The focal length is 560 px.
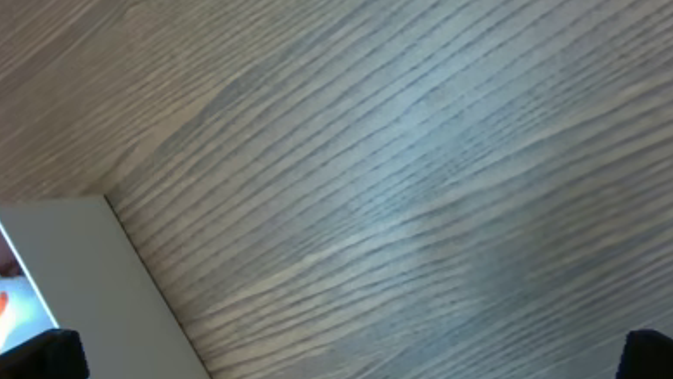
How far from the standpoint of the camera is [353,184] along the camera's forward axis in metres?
0.336

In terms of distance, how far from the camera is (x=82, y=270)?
33.7 centimetres

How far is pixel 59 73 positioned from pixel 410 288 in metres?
0.279

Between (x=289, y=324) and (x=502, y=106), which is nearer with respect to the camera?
(x=502, y=106)

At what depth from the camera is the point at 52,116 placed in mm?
390

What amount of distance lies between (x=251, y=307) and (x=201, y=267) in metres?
0.042

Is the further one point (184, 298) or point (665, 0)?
point (184, 298)

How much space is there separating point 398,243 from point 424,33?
0.123m

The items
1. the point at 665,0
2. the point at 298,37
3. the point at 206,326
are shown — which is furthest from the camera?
the point at 206,326

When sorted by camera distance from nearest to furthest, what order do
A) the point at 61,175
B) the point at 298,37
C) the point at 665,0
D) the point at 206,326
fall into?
1. the point at 665,0
2. the point at 298,37
3. the point at 206,326
4. the point at 61,175

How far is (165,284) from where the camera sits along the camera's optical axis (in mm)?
373

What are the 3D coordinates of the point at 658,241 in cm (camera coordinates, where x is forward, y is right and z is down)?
(29.4, 17.0, 2.7)

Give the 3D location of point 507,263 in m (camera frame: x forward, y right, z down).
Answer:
(0.315, 0.096, 0.041)

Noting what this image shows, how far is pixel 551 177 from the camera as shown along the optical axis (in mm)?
307

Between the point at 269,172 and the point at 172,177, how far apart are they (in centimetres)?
6.8

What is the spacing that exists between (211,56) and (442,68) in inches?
5.76

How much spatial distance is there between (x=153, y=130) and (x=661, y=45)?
1.004 ft

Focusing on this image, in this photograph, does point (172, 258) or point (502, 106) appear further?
point (172, 258)

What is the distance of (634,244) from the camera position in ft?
0.977

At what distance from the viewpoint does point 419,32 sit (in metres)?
0.321

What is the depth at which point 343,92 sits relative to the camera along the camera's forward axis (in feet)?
1.099

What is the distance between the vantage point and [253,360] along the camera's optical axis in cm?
35.8

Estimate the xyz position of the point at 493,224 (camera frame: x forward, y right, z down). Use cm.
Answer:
(31.6, 8.9, 1.9)
